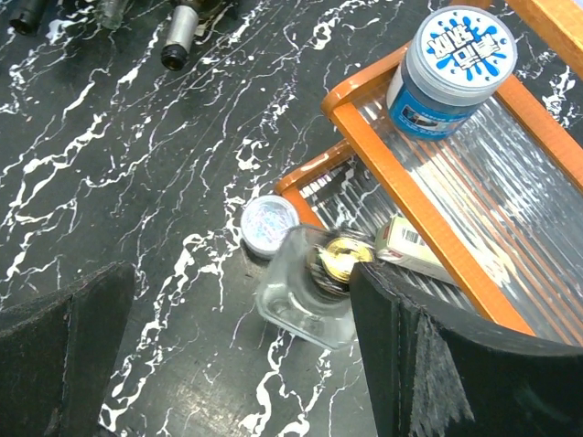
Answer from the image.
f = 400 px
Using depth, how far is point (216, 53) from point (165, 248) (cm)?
26.0 cm
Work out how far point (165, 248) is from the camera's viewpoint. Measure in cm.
43.4 cm
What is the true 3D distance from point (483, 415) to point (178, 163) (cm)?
44.0 cm
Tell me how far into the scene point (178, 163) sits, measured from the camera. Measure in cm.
46.2 cm
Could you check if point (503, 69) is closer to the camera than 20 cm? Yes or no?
no
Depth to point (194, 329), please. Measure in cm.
41.4 cm
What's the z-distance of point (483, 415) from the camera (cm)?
6.7 cm
